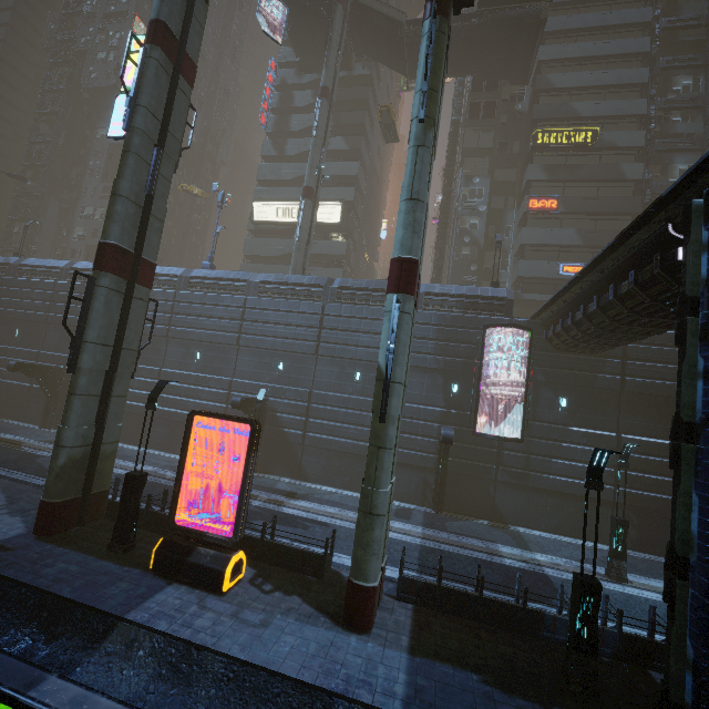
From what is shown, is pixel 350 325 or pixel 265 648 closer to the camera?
pixel 265 648

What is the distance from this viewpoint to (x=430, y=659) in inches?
340

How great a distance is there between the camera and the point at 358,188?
1591 inches

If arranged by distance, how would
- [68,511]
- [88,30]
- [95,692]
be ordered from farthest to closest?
[88,30], [68,511], [95,692]

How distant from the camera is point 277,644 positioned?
8438 millimetres

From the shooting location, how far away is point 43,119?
5166 centimetres

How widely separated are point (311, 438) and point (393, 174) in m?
73.1

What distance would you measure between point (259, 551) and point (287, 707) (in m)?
5.23

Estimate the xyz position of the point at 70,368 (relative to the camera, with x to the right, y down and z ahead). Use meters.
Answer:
(-9.61, 0.47, 11.98)

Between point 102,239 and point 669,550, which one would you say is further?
point 102,239

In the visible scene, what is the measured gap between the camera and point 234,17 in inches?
2213

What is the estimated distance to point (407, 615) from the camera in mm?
10289

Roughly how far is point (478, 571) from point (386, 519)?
4119 millimetres

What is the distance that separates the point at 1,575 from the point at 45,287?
28889 mm

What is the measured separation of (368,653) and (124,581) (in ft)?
23.1

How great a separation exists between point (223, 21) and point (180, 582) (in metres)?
77.1

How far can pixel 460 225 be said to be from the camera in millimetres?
34312

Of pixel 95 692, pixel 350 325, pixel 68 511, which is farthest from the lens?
pixel 350 325

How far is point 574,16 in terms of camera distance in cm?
3300

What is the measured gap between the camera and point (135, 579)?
1015cm

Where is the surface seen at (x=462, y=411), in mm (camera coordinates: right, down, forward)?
(6622, 3498, 21734)

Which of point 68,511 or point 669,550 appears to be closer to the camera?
point 669,550

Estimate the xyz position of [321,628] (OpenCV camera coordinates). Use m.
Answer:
(-0.85, 7.12, 9.20)
